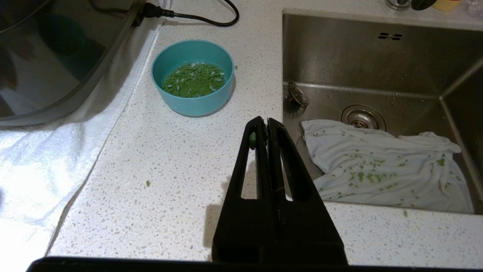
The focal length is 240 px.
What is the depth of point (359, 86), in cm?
58.6
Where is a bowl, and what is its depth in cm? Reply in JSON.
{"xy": [193, 75], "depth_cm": 35.0}
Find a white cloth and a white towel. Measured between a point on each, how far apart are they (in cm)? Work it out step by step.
White cloth: pixel (56, 162), depth ≈ 27.7 cm
White towel: pixel (380, 166), depth ≈ 48.6 cm
Offset in the image plane ≈ 49.2 cm
Depth offset = 48.6 - 27.7 = 20.9 cm
Distance = √(offset in the image plane² + depth offset²) = √(49.2² + 20.9²) = 53.5 cm
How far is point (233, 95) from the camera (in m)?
0.350
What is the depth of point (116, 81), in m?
0.344
